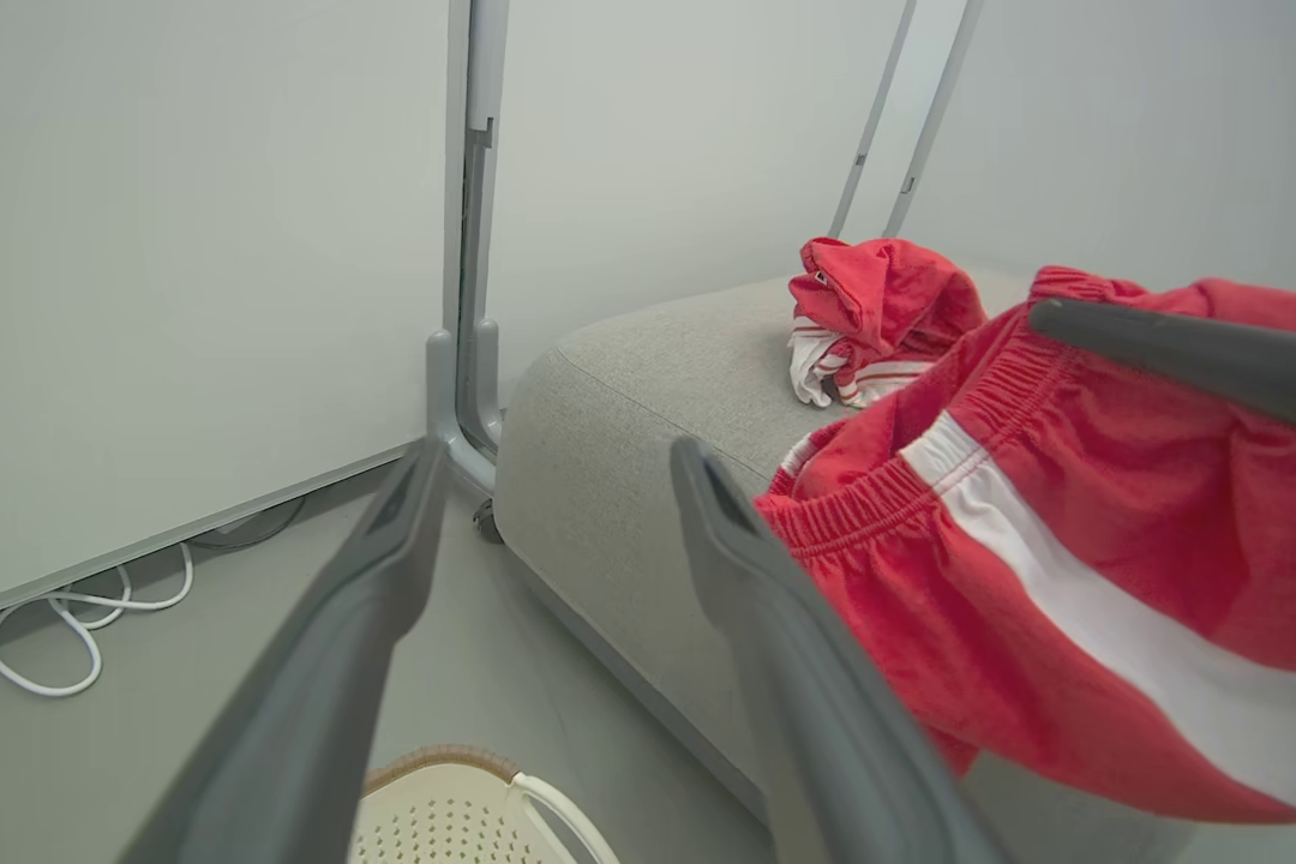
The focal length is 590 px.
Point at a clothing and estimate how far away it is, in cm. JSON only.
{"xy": [1055, 523], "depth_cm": 16.5}
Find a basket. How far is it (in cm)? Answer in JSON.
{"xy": [448, 811], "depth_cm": 40.8}
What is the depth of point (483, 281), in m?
0.791
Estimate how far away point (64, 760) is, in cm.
48.7
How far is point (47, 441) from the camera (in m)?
0.511
